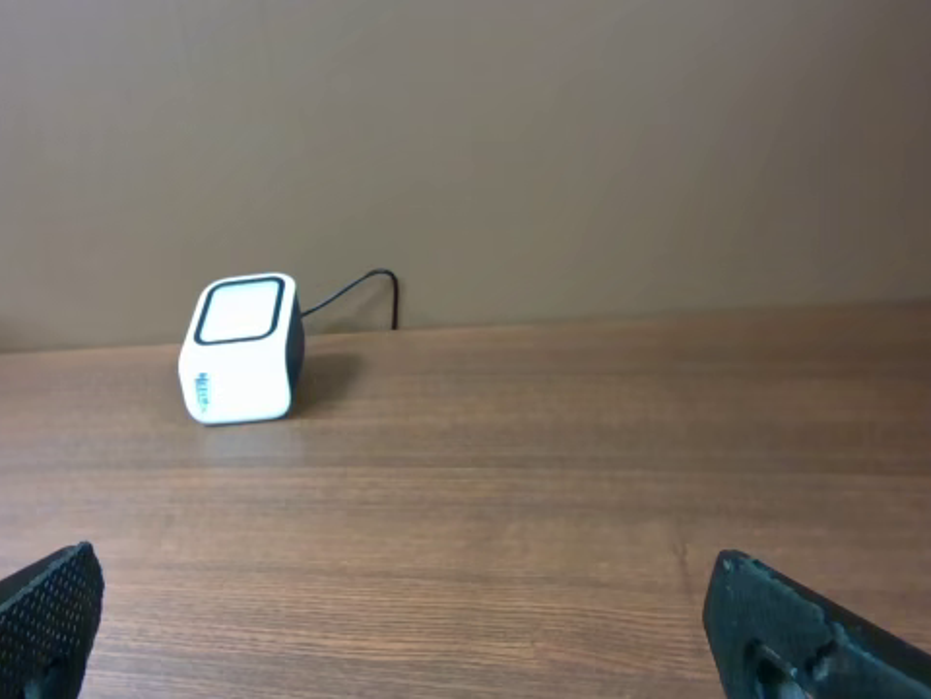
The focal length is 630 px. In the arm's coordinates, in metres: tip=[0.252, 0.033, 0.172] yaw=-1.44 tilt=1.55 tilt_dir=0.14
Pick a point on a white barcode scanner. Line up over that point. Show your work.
White barcode scanner: at (243, 350)
Spot straight below the gripper: below the image
Error right in the image ≈ -0.147 m
Error up in the image ≈ 0.376 m
Image right, in the arm's axes = (cos(yaw), sin(yaw)) = (cos(-1.44), sin(-1.44)) = (0.130, -0.991)
Image up, in the arm's axes = (-sin(yaw), cos(yaw)) = (0.991, 0.130)
Move = error right · image right + error up · image up = -0.147 · (0.130, -0.991) + 0.376 · (0.991, 0.130) = (0.354, 0.195) m
Target = tip + move = (0.252, 0.033) + (0.354, 0.195) = (0.606, 0.228) m
Length of the move = √(0.354² + 0.195²) = 0.404 m
Already lined up (within 0.02 m)? 0.404 ≥ 0.02, so no
